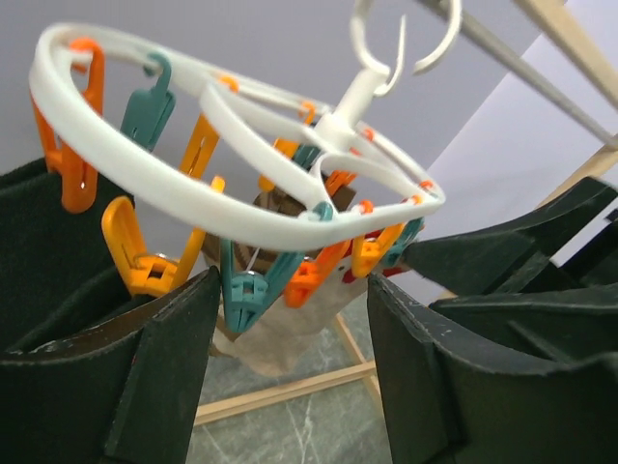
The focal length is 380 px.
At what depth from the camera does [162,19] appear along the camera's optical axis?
34.0 centimetres

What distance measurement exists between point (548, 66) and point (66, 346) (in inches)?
33.50

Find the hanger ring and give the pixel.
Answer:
(232, 208)

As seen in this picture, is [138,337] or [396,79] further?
[396,79]

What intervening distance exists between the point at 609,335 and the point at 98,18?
1.327ft

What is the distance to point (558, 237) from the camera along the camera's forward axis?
0.22 metres

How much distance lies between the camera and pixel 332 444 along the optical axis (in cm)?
61.2

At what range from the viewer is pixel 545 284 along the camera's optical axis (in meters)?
0.23

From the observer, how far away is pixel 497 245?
221 mm

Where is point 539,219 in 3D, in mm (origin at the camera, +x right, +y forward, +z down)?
(136, 220, -8)

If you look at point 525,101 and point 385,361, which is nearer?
point 385,361

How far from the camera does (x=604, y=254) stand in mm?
209

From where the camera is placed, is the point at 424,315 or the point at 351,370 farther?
the point at 351,370

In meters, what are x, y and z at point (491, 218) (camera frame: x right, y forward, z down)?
(0.382, 0.779, -0.032)

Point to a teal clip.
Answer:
(246, 290)

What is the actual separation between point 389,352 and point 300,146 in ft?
0.48

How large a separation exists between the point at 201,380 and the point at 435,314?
3.14 inches

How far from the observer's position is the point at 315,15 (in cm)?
42.9

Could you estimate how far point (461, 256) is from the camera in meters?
0.23
